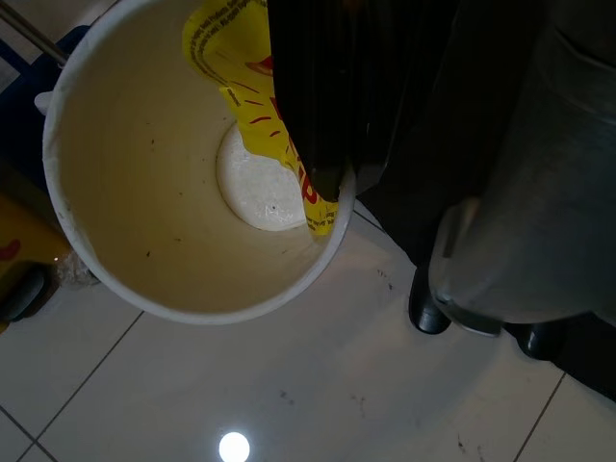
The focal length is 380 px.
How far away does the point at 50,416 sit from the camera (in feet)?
2.105

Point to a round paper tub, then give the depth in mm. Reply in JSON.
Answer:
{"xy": [143, 202], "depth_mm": 139}

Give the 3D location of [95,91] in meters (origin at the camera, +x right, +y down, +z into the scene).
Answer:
(-0.057, -0.039, 0.101)

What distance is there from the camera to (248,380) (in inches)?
24.08

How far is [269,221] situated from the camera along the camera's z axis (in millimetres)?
177

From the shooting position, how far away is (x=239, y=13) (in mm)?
83

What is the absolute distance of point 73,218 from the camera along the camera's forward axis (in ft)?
0.351

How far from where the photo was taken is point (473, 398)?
22.94 inches

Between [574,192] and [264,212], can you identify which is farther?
[264,212]

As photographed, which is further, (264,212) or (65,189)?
(264,212)

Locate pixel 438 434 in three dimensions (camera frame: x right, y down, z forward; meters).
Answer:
(0.201, 0.305, 0.587)

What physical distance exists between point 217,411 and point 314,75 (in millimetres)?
643

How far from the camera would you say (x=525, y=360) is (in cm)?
57.8

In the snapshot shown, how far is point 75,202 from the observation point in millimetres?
108

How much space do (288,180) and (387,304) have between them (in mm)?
474

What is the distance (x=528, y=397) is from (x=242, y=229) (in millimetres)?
596

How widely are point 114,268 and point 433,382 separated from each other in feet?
1.914

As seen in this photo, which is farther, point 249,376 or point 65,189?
point 249,376
